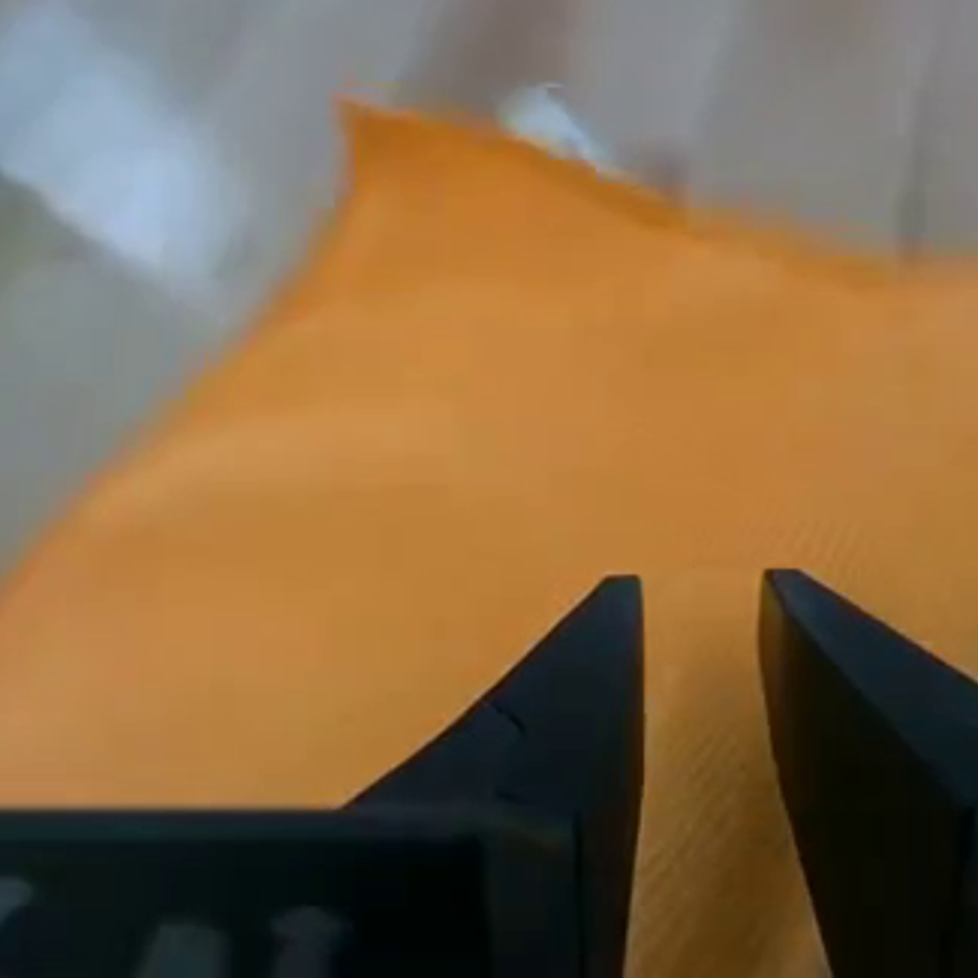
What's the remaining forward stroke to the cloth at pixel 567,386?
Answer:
Estimated 2.7 in.
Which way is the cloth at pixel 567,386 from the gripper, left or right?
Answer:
Left!
